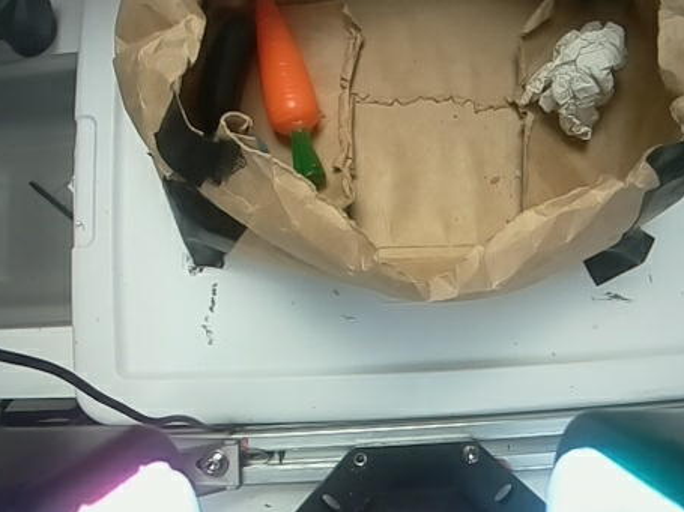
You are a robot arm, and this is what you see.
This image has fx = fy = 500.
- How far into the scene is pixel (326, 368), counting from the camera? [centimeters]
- 28.3 centimeters.
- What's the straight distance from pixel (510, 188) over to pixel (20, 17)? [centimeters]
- 34.3 centimeters.
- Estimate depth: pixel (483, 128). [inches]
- 11.9 inches.
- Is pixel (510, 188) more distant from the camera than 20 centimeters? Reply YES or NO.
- YES.
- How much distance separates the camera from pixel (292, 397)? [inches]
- 11.1 inches.
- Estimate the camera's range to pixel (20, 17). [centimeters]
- 32.8 centimeters.
